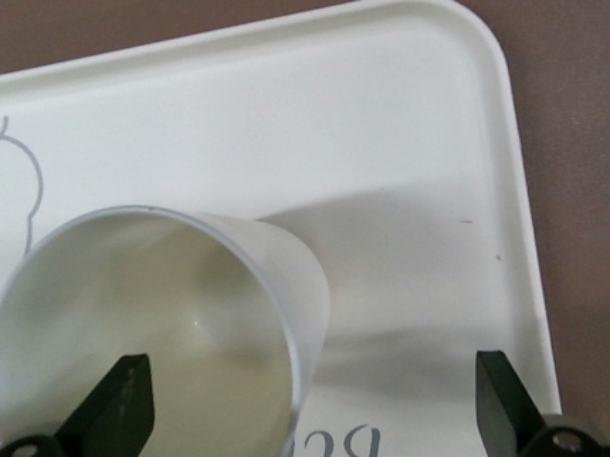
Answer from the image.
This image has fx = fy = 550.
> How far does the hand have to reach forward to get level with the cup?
3.9 cm
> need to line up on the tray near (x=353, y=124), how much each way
1.3 cm right, then 6.9 cm up
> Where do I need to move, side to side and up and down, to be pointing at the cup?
3.6 cm left, then 0.5 cm up
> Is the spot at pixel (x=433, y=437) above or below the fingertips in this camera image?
below
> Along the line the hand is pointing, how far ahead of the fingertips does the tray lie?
4.3 cm
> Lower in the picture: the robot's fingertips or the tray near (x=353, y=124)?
the robot's fingertips
